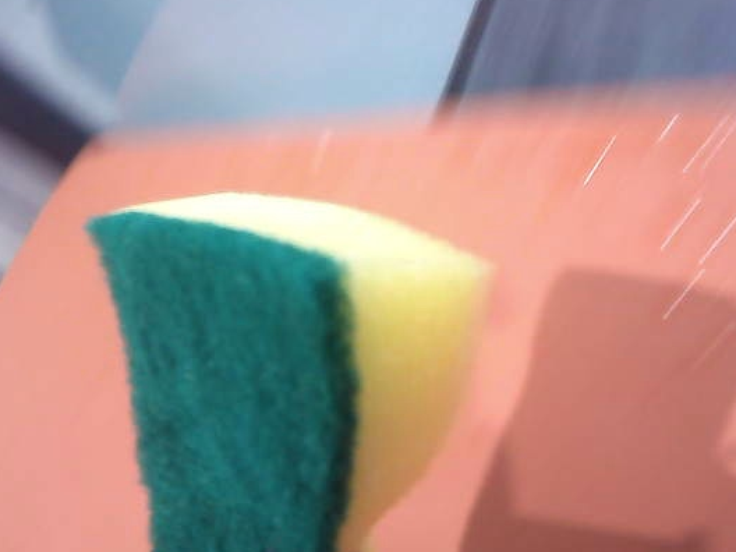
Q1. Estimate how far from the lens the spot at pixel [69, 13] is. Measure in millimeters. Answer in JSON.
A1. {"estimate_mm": 634}

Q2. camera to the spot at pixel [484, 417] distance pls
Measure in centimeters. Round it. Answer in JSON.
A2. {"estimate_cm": 25}

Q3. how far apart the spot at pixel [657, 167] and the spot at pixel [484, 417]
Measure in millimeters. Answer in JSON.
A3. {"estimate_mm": 125}

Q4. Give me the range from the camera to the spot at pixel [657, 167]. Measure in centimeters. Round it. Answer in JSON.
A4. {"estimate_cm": 26}

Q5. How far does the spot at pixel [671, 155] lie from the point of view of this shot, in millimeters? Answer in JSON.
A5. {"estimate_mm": 260}

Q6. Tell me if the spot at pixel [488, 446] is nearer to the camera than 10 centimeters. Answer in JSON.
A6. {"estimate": false}

